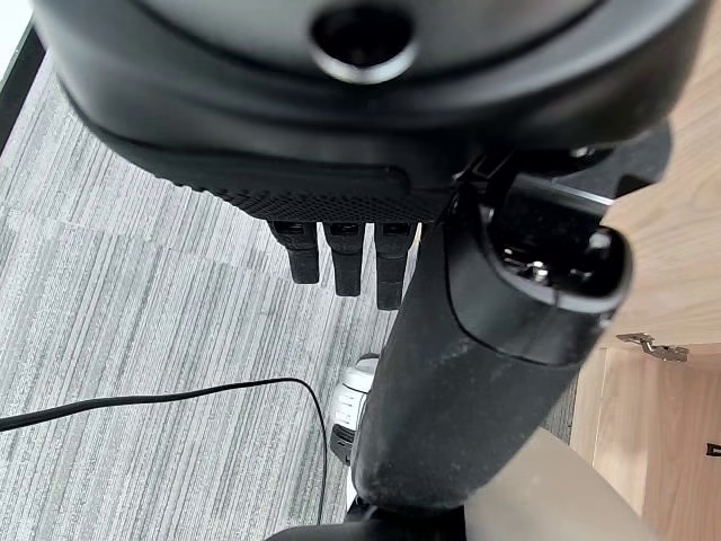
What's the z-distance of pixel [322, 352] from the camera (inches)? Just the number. 25.6
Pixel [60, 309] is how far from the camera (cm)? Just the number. 60.3
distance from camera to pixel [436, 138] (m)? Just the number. 0.051
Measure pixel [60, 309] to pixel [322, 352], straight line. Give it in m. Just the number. 0.470
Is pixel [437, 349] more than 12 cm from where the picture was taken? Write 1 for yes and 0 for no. 0
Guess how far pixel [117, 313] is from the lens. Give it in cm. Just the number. 61.4
